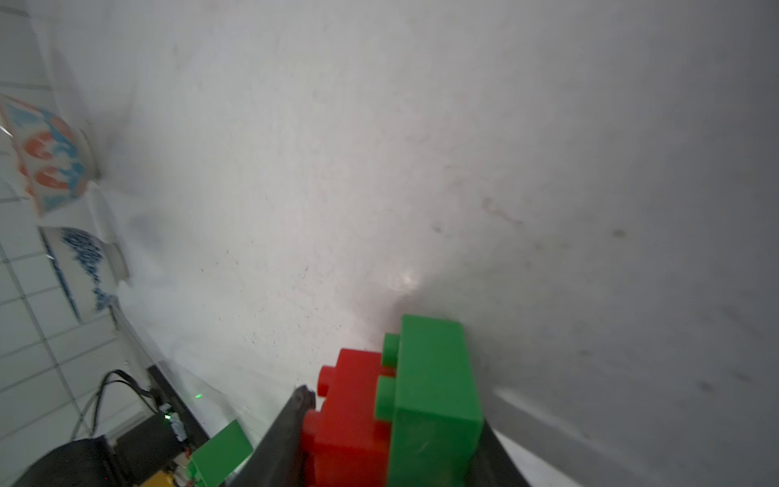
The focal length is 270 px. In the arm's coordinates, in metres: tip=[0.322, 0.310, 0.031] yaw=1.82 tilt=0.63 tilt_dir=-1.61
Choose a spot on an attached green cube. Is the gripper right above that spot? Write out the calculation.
Attached green cube: at (434, 401)
Going straight down, the gripper lands at: (381, 399)
Offset right in the picture ≈ 0.025 m
Offset up in the picture ≈ 0.027 m
Picture right, in the arm's axes = (cos(yaw), sin(yaw)) = (cos(1.82), sin(1.82)) = (-0.247, 0.969)
Picture up, in the arm's axes = (-sin(yaw), cos(yaw)) = (-0.969, -0.247)
Move = offset right × picture right + offset up × picture up = 0.025 × (-0.247, 0.969) + 0.027 × (-0.969, -0.247) = (-0.032, 0.018) m
Goal = tip + move = (0.322, 0.310) + (-0.032, 0.018) = (0.290, 0.328) m
Length of the move = √((-0.032)² + 0.018²) = 0.037 m
Lined up (within 0.02 m)? 0.037 ≥ 0.02, so no
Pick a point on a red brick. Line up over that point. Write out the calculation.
Red brick: at (350, 421)
Going straight down, the gripper lands at: (381, 399)
Offset right in the picture ≈ 0.006 m (as if seen from straight overhead; perspective puts the point's pixel left of the landing spot)
Offset up in the picture ≈ 0.015 m (as if seen from straight overhead; perspective puts the point's pixel below the landing spot)
Picture right, in the arm's axes = (cos(yaw), sin(yaw)) = (cos(1.82), sin(1.82)) = (-0.247, 0.969)
Picture up, in the arm's axes = (-sin(yaw), cos(yaw)) = (-0.969, -0.247)
Move = offset right × picture right + offset up × picture up = 0.006 × (-0.247, 0.969) + 0.015 × (-0.969, -0.247) = (-0.016, 0.002) m
Goal = tip + move = (0.322, 0.310) + (-0.016, 0.002) = (0.306, 0.312) m
Length of the move = √((-0.016)² + 0.002²) = 0.016 m
Lined up before the move (within 0.02 m)? 0.016 < 0.02, so yes
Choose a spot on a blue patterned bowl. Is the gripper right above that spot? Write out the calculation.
Blue patterned bowl: at (84, 270)
Going straight down, the gripper lands at: (381, 399)
Offset right in the picture ≈ -0.422 m
Offset up in the picture ≈ -0.051 m (as if seen from straight overhead; perspective puts the point's pixel above the landing spot)
Picture right, in the arm's axes = (cos(yaw), sin(yaw)) = (cos(1.82), sin(1.82)) = (-0.247, 0.969)
Picture up, in the arm's axes = (-sin(yaw), cos(yaw)) = (-0.969, -0.247)
Move = offset right × picture right + offset up × picture up = -0.422 × (-0.247, 0.969) + (-0.051) × (-0.969, -0.247) = (0.154, -0.396) m
Goal = tip + move = (0.322, 0.310) + (0.154, -0.396) = (0.476, -0.086) m
Length of the move = √(0.154² + (-0.396)²) = 0.425 m
Lined up (within 0.02 m)? 0.425 ≥ 0.02, so no
